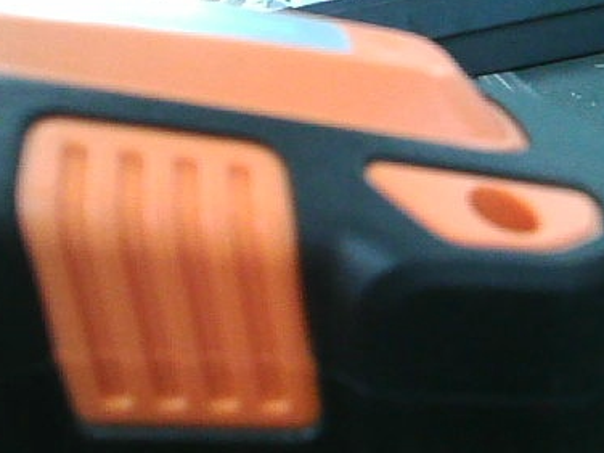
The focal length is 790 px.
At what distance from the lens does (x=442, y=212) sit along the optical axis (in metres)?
0.06

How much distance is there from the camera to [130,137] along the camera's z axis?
62 millimetres

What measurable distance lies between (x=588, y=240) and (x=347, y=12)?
2.245ft

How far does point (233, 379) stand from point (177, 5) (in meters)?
0.04

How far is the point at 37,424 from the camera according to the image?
0.06 meters

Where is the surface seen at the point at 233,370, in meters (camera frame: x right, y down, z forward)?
(-0.005, 0.011, 0.064)

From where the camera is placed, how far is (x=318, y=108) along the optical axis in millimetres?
68

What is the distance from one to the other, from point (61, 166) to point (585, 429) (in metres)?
0.05

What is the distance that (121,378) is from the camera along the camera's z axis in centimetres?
6.3

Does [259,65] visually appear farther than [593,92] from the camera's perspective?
No

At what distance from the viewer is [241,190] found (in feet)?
0.20

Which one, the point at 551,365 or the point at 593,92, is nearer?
the point at 551,365

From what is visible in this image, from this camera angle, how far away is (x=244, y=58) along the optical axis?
0.07m

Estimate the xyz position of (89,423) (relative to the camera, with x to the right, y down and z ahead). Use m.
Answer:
(-0.017, 0.016, 0.065)

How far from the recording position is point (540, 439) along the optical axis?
0.07 m

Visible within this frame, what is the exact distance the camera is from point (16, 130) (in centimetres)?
6.0

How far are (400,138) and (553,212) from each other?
14mm

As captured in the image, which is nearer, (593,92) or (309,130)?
(309,130)

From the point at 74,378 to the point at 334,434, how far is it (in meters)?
0.02

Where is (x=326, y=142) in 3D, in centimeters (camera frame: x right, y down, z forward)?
(0.2, -0.7, 6.5)

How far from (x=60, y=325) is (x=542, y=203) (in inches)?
1.53
